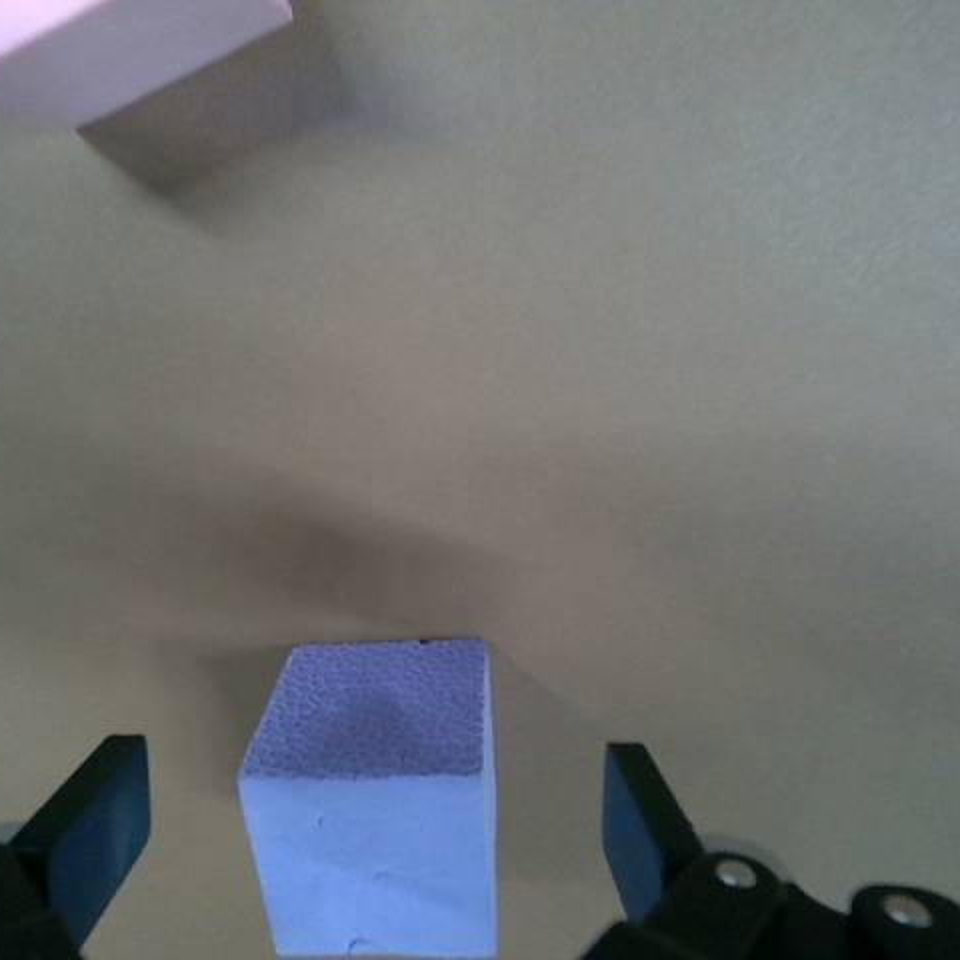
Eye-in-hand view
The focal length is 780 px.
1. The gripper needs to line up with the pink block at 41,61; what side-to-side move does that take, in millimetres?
left by 59
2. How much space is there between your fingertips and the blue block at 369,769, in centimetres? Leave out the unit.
0.5
